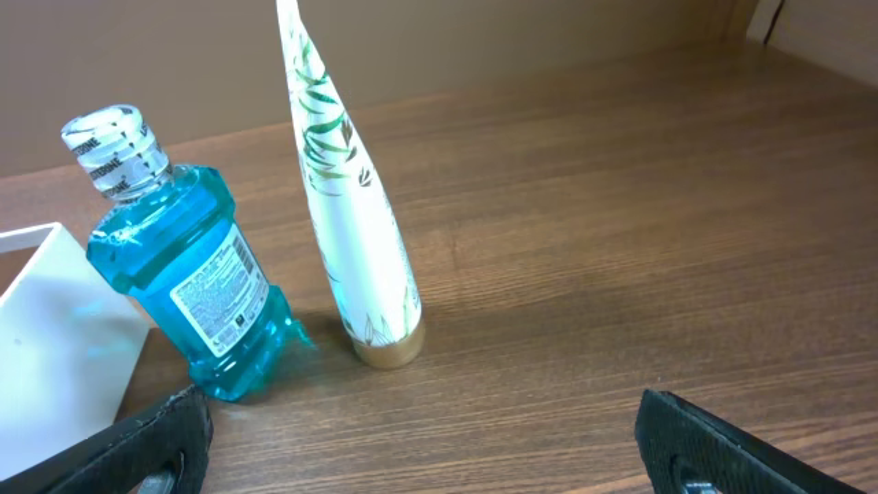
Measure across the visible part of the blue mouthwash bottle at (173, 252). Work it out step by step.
Physical size ≈ 17.5 cm
Endpoints: (97, 110), (250, 394)
Size in pixels = √((250 - 97)² + (394 - 110)²) = 323 px
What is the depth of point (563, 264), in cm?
33.3
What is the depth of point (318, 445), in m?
0.250
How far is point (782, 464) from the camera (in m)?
0.063
